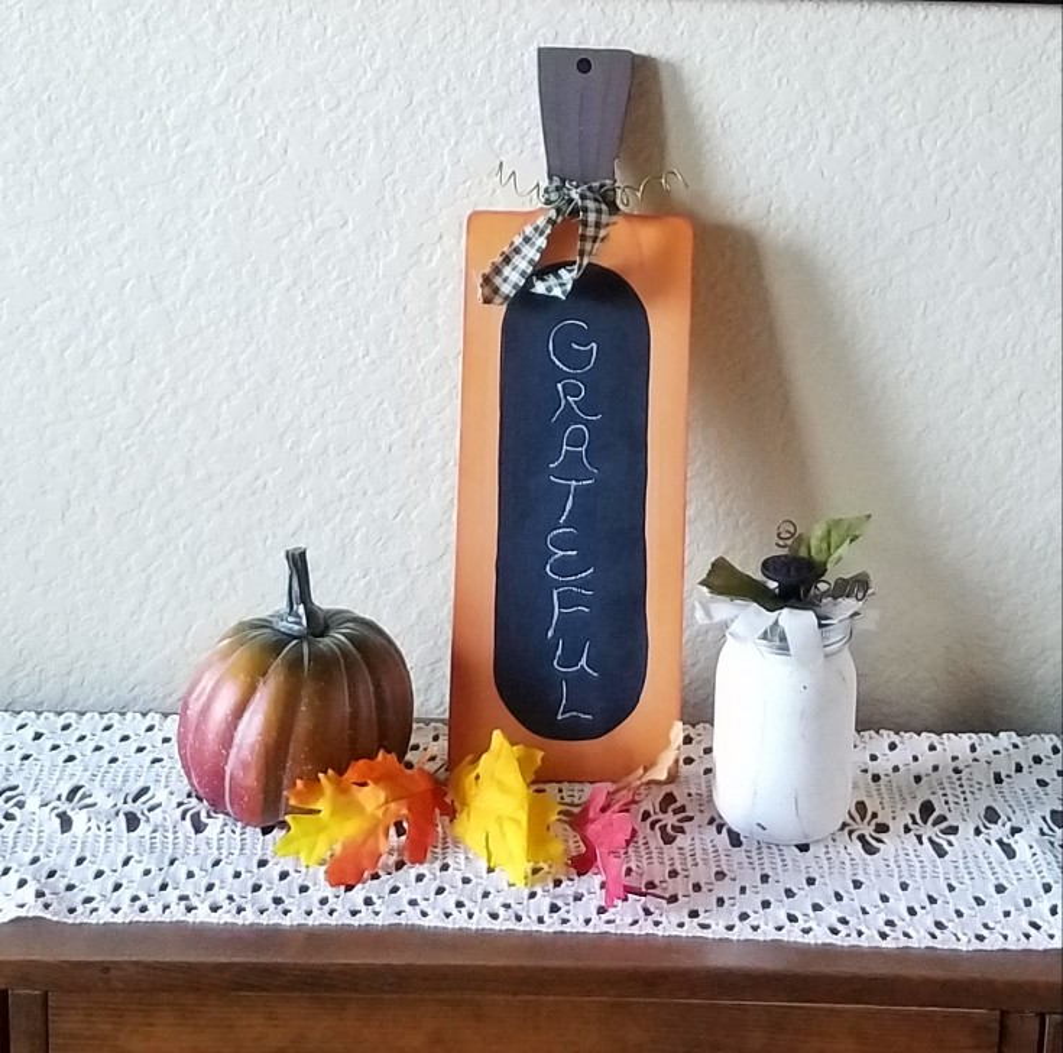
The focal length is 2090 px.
Operator: Tell me if the black chalkboard panel @ (573, 506) is wider than 0.05 m. Write 1 for yes and 0 for no.
Robot: 1
Operator: Which measures more along its longest side: the orange painted cutting board @ (571, 501) or the white mason jar @ (783, 738)? Answer in a sentence.
Robot: That would be the orange painted cutting board.
Operator: How much is the width of the orange painted cutting board @ (571, 501)? Tell me briefly.
Robot: Best guess: 0.14 m.
